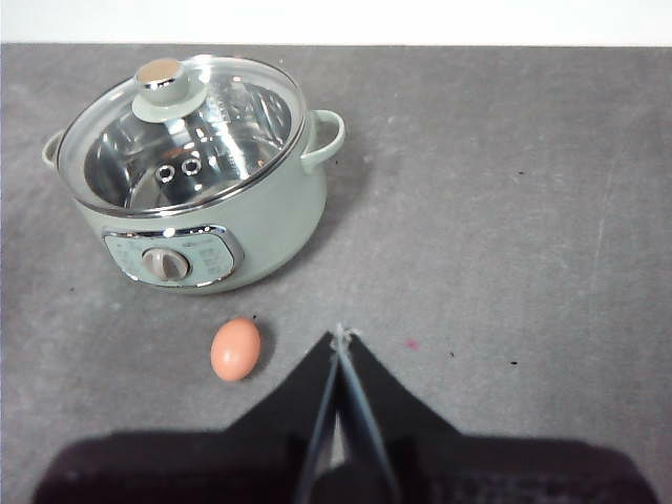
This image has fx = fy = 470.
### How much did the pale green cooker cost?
I can't tell the cooker's price from a photo.

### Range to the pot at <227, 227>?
~40.6 cm.

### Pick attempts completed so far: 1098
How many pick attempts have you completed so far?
I have completed 1098 pick attempts so far.

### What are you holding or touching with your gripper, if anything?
Nothing.

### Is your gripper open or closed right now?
It looks closed.

